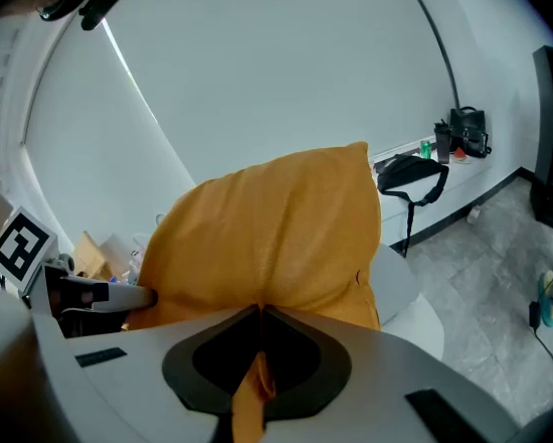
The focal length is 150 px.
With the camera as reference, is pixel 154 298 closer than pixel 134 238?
Yes

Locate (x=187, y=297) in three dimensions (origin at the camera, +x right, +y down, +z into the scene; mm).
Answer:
(-83, 71, 118)

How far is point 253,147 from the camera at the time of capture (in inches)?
25.13

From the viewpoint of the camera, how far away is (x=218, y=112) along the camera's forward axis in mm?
550

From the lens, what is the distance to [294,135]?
62.4 centimetres

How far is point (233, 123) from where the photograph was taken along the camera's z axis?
581 mm

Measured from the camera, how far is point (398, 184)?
0.583 meters

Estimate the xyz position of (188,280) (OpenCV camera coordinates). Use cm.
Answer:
(-8.0, 5.3, 11.9)

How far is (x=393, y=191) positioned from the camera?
581 mm

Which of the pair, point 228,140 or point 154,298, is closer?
point 154,298

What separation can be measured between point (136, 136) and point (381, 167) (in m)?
1.292

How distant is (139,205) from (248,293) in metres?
1.094

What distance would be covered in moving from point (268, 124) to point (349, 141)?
1.248 feet

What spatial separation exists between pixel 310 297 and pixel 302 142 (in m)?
0.684

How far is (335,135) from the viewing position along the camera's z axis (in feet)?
2.068

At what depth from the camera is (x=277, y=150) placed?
65.3 cm

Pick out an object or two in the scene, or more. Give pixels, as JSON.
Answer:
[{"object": "cushion", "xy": [269, 242]}]

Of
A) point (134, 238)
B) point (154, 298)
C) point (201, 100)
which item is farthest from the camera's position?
point (134, 238)
